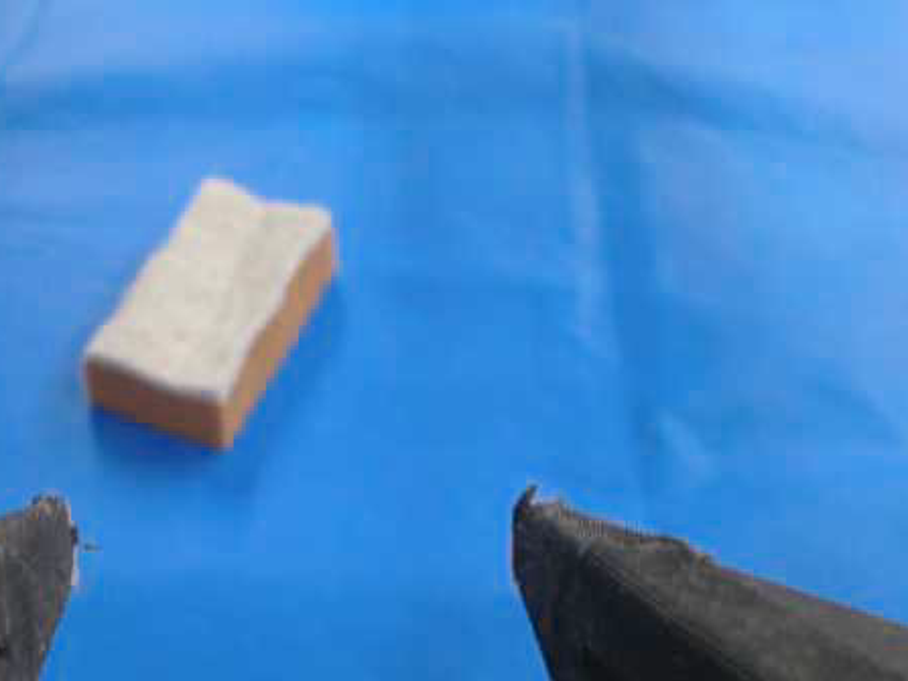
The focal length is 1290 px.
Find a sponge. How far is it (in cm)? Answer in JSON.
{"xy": [214, 310], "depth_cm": 45.2}
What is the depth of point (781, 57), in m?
0.63
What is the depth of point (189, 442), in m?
0.45
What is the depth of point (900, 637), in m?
0.11
